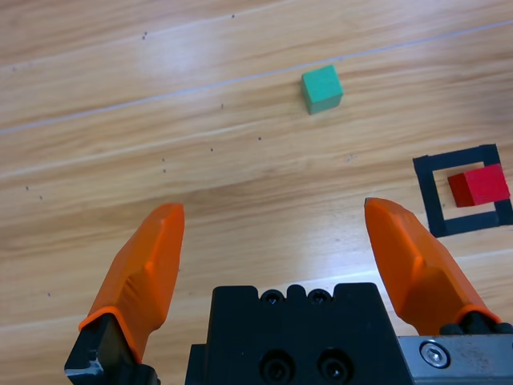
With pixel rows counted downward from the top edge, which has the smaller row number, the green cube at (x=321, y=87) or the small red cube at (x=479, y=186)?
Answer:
the green cube
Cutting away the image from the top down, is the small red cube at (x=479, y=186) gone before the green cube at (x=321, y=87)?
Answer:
no
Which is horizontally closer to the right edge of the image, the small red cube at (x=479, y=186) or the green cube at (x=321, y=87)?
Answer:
the small red cube
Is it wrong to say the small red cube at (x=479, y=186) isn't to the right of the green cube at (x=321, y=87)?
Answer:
yes
